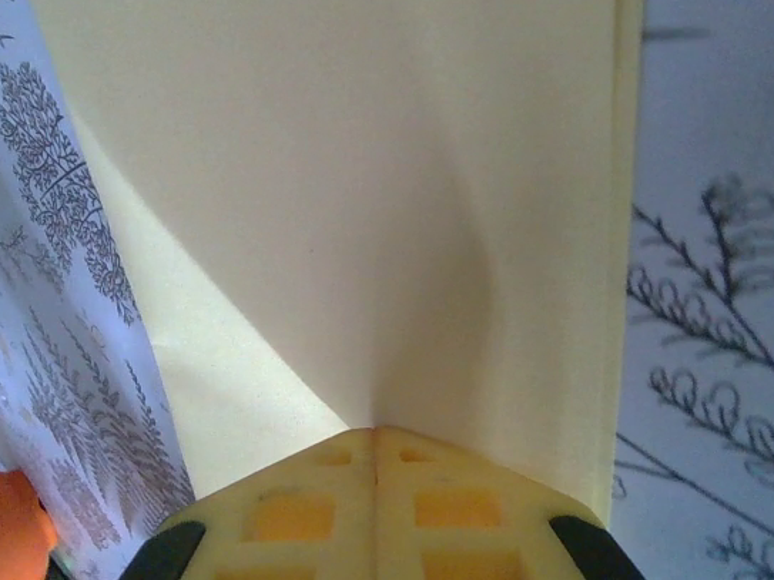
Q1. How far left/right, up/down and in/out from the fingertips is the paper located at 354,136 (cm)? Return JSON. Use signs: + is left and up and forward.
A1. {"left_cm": 0.3, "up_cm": 5.3, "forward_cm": 0.4}

